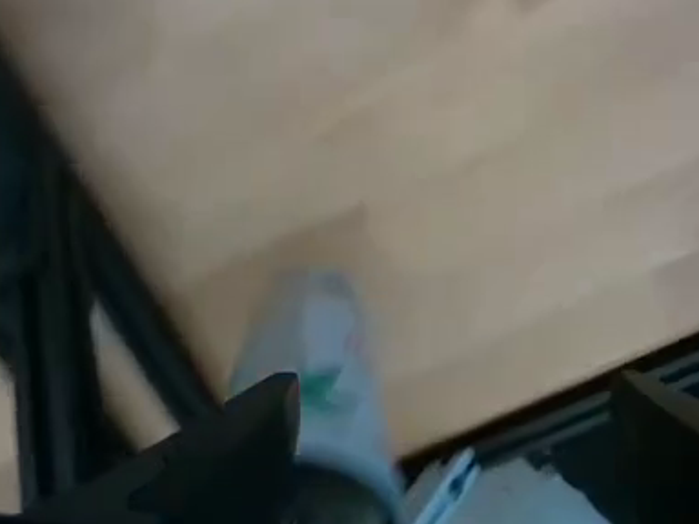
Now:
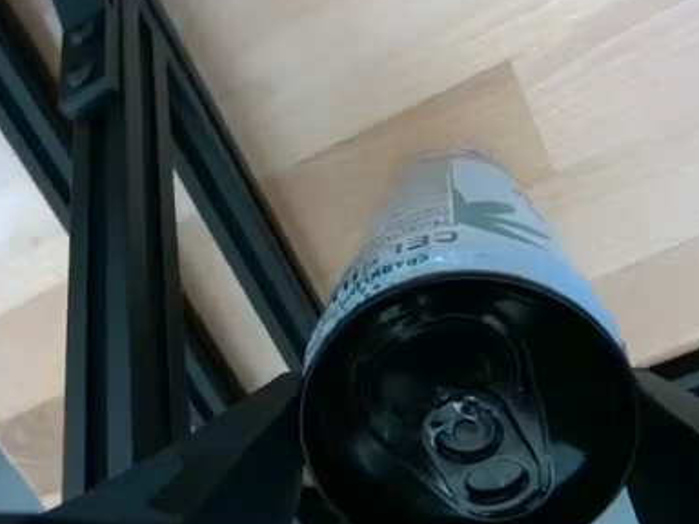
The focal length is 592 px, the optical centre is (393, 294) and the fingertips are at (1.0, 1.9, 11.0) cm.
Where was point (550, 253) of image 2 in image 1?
[359, 415]
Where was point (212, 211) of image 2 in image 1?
[122, 331]
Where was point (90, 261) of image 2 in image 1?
[32, 390]
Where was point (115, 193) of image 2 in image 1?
[51, 339]
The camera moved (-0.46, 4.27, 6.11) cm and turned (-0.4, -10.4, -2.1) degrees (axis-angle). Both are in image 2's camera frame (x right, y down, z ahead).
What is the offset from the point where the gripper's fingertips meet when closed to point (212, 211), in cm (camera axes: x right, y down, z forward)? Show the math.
In image 1: (122, 331)
Lens distortion: small
With the camera's turn undone = (122, 331) rotated by (0.4, 10.4, 2.1) degrees = (242, 317)
Disparity in y = 317 - 211 = 106 px
Pixels from centre = 317 - 294 = 23 px
Depth = (focal length * move down - pixels from centre * move ahead) / disparity = (592 * 4.27 - 23 * 6.11) / 106 = (2527.84 - 140.53) / 106 = 2387.31 / 106 = 22.5 cm
Right of the camera = (x - centre x) * depth / focal length = (212 - 393) * 22.5 / 592 = -6.9 cm
Down from the camera = (y - centre y) * depth / focal length = (211 - 294) * 22.5 / 592 = -3.2 cm
From the fingertips = (right, down, depth) - fingertips = (-6.9, -3.2, 22.5) - (1.0, 1.9, 11.0) = (-7.9, -5.1, 11.5) cm
If I closed now, would that point be between the fingertips? no
